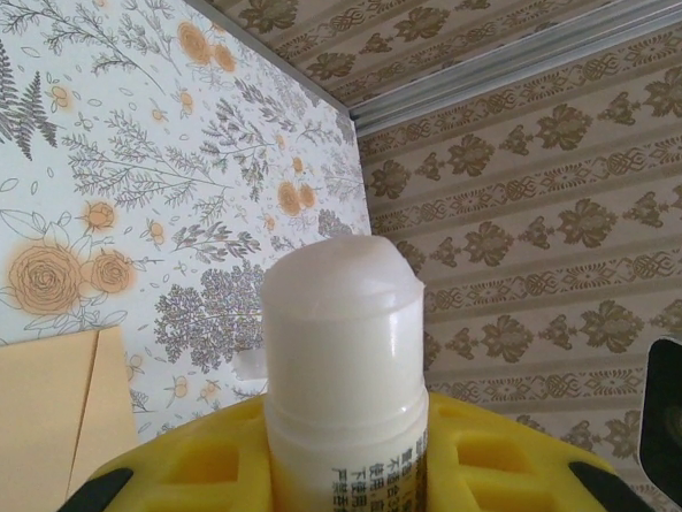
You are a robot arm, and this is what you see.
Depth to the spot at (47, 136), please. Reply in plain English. It's about 280 mm away.
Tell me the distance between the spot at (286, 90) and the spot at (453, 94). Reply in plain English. Close to 292 mm.
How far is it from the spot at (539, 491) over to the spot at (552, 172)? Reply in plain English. Approximately 657 mm.
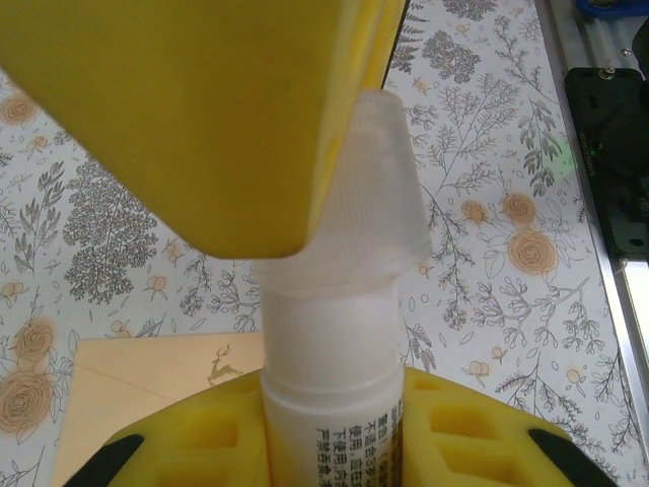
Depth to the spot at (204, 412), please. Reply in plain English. It's about 72 mm away.
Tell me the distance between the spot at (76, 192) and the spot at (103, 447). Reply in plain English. Close to 351 mm.
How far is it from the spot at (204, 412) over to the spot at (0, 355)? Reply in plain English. Approximately 316 mm.
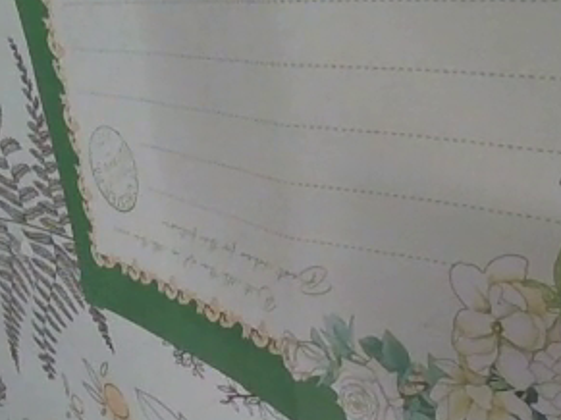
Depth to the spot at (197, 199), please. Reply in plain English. It's about 149 mm away.
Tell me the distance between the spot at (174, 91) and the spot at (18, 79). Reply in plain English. Close to 61 mm.
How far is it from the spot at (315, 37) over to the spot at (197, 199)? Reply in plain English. Approximately 47 mm.
